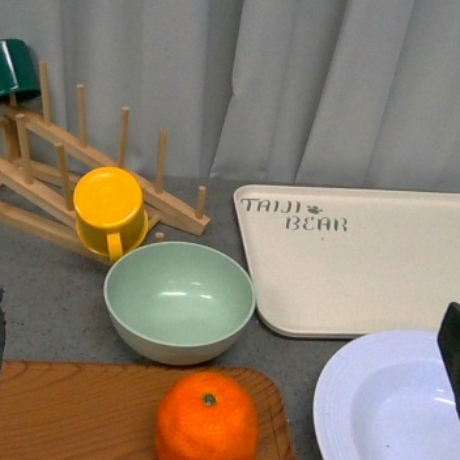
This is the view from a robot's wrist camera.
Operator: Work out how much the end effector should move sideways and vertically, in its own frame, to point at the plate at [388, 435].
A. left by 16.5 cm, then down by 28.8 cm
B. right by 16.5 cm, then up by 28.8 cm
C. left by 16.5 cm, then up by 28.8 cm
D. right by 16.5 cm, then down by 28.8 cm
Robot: D.
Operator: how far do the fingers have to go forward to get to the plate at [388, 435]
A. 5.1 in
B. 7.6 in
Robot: B.
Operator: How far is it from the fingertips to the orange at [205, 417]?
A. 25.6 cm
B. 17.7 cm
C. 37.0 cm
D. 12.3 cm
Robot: A.
